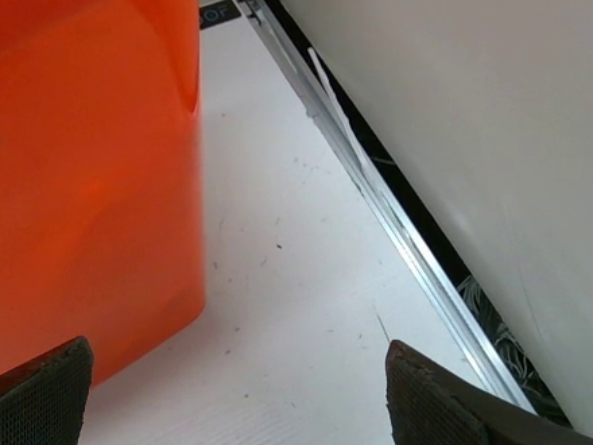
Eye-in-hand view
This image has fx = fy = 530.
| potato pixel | No potato in view. |
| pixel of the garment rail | Can't see any garment rail. |
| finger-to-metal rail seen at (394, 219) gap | 0.42 m. |
